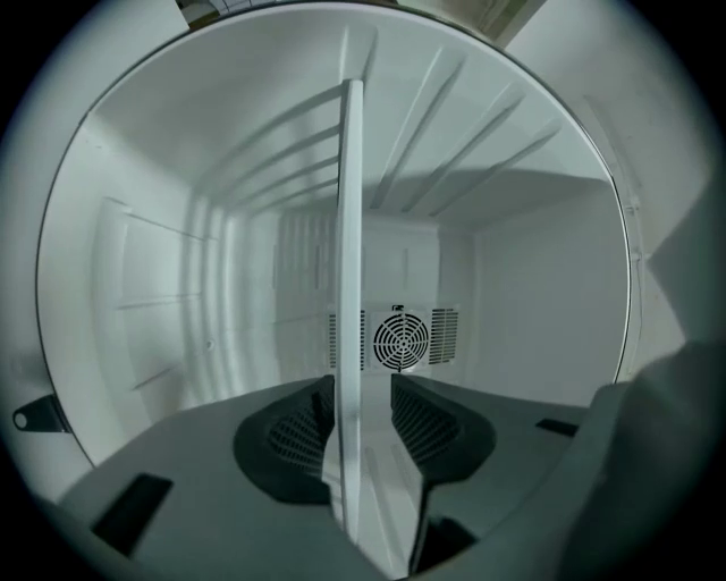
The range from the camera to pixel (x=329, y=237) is 21.4 centimeters.
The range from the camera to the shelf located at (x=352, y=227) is 6.6 centimeters.
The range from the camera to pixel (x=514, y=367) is 17.2 centimeters.
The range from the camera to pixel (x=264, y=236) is 20.1 centimeters.
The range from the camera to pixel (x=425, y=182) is 13.9 centimeters.
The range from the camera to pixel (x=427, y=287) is 23.8 centimeters.
